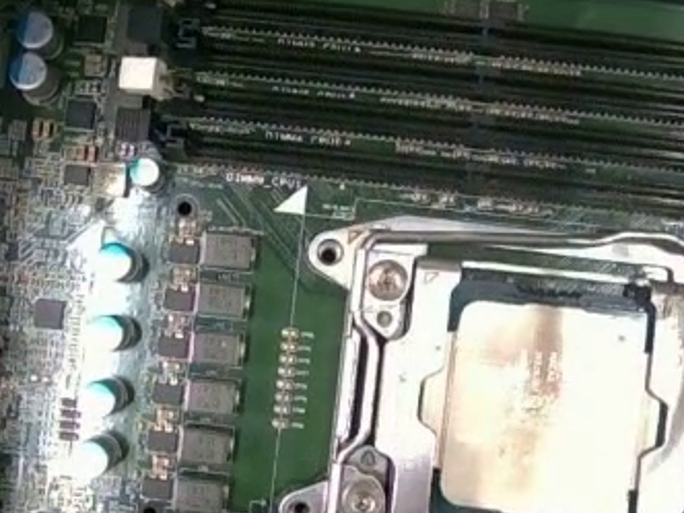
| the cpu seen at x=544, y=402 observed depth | 17 centimetres |
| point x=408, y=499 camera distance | 17 centimetres |
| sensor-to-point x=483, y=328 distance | 17 centimetres |
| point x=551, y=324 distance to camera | 17 centimetres |
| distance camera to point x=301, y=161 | 18 centimetres |
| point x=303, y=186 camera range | 18 centimetres |
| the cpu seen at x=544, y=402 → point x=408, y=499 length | 3 centimetres |
